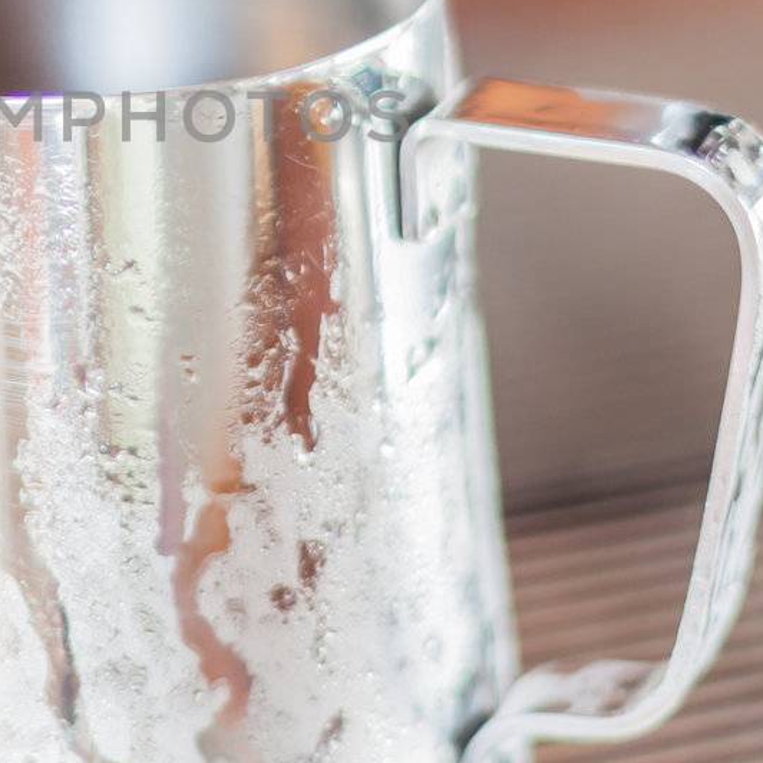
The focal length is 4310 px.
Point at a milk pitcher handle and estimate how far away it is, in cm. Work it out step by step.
Pixel: (746, 380)
Opposite edges: (630, 98), (643, 732)
Apparent size = √((643 − 630)² + (732 − 98)²) = 634 px
Real size ≈ 6.4 cm
Depth = focal length × real size ÷ apparent size = 4310 × 6.4 ÷ 634 = 43.5 cm
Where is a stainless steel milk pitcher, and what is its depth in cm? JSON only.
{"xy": [145, 475], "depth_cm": 43.1}
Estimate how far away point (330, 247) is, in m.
0.43
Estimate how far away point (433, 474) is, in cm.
44.6
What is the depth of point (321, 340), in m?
0.43
